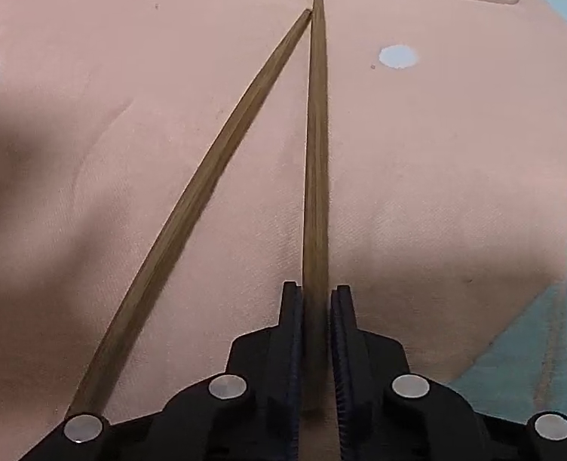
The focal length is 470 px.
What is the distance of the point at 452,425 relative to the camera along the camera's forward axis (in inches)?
2.72

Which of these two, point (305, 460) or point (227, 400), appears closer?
point (227, 400)

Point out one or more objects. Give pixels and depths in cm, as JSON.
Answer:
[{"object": "brown chopstick", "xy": [316, 137], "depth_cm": 17.7}, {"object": "towel", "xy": [48, 160], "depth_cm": 17.4}]

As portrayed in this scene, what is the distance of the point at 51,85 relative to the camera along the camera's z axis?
206 mm

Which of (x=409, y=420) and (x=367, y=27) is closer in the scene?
(x=409, y=420)

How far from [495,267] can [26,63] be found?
0.830 feet

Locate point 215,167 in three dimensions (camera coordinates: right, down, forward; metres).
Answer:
(-0.025, -0.022, 0.167)

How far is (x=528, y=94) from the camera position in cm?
19.5

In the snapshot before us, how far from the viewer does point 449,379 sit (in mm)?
119

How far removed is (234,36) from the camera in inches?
8.85

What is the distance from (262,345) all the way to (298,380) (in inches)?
0.47

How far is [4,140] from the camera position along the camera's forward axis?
18.3 centimetres

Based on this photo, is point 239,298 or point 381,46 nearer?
point 239,298

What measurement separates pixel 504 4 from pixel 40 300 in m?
0.304

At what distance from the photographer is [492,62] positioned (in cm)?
21.1

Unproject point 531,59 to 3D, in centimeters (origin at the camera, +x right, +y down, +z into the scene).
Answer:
(13.4, -9.0, 21.3)

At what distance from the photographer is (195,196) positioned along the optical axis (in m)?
0.159

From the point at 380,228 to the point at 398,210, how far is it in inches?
0.42
